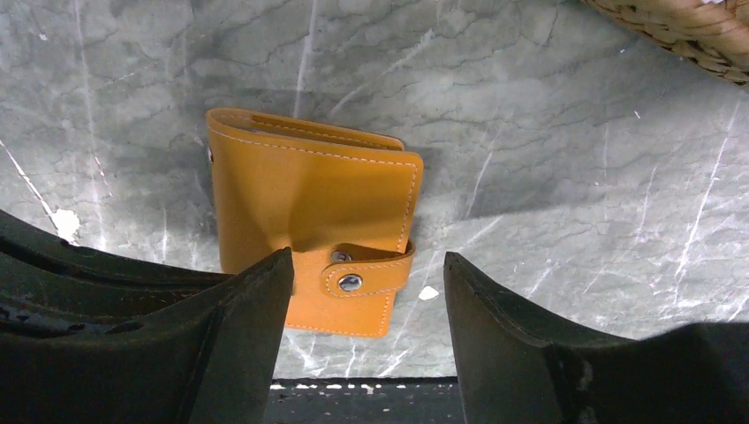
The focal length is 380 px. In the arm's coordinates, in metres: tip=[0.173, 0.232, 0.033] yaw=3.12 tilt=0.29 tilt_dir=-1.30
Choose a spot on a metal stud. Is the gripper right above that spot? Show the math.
Metal stud: at (350, 283)
Going straight down, the gripper lands at: (368, 249)
Error right in the image ≈ -0.008 m
Error up in the image ≈ -0.013 m
Image right, in the arm's axes = (cos(yaw), sin(yaw)) = (cos(3.12), sin(3.12)) = (-1.000, 0.022)
Image up, in the arm's axes = (-sin(yaw), cos(yaw)) = (-0.022, -1.000)
Move = error right · image right + error up · image up = -0.008 · (-1.000, 0.022) + (-0.013) · (-0.022, -1.000) = (0.008, 0.013) m
New position = tip + move = (0.173, 0.232) + (0.008, 0.013) = (0.181, 0.245) m
Length of the move = √(0.008² + 0.013²) = 0.015 m
Lined up (within 0.02 m)? 0.015 < 0.02, so yes
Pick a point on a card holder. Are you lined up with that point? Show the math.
Card holder: at (318, 181)
Going straight down, the gripper lands at: (368, 249)
Error right in the image ≈ -0.018 m
Error up in the image ≈ 0.031 m
Image right, in the arm's axes = (cos(yaw), sin(yaw)) = (cos(3.12), sin(3.12)) = (-1.000, 0.022)
Image up, in the arm's axes = (-sin(yaw), cos(yaw)) = (-0.022, -1.000)
Move = error right · image right + error up · image up = -0.018 · (-1.000, 0.022) + 0.031 · (-0.022, -1.000) = (0.017, -0.031) m
New position = tip + move = (0.173, 0.232) + (0.017, -0.031) = (0.190, 0.201) m
Length of the move = √(0.017² + (-0.031)²) = 0.035 m
Lined up (within 0.02 m)? 0.035 ≥ 0.02, so no
